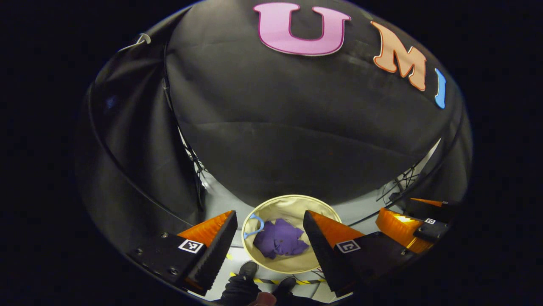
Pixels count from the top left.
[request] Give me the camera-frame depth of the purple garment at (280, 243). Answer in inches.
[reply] I'd estimate 19.6 inches.
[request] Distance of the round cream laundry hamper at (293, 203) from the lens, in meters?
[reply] Approximately 0.493 meters.
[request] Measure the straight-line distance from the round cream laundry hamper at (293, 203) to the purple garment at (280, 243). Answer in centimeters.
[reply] They're about 25.1 centimeters apart.
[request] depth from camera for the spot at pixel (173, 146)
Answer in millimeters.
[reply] I'd estimate 487 millimeters.
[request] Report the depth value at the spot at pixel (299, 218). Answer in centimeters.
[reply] I'd estimate 56.8 centimeters.
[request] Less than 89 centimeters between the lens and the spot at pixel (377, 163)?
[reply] yep
